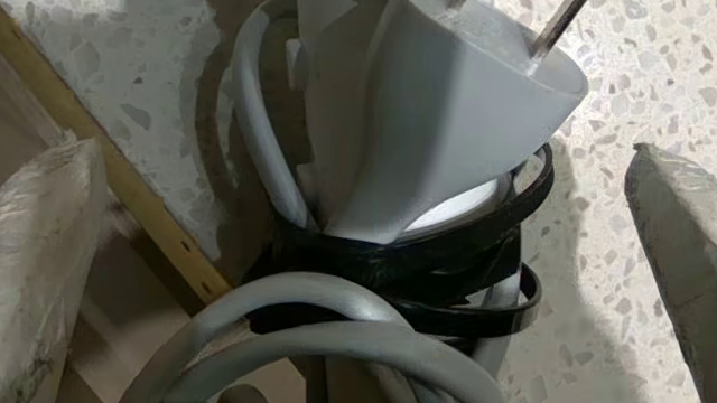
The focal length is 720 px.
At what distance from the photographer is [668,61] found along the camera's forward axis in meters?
0.169

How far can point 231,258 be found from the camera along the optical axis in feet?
0.534

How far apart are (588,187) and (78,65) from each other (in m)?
0.116

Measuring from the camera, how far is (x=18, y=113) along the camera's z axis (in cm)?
67.9

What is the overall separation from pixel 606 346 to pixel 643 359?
0.010 metres

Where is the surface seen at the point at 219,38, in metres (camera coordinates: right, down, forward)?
(-0.030, -0.035, 0.154)

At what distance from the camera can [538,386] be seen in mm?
174

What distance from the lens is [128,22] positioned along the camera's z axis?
0.493 feet

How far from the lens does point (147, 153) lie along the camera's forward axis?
6.11 inches

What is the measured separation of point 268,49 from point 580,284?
9.0 centimetres

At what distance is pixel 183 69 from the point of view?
153 mm

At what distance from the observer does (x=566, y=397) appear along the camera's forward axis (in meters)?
0.175

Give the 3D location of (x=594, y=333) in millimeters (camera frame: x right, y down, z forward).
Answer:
(55, 31, 174)

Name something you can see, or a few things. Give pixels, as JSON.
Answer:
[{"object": "two-pronged plug", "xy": [440, 104]}]

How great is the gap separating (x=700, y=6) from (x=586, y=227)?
0.056m
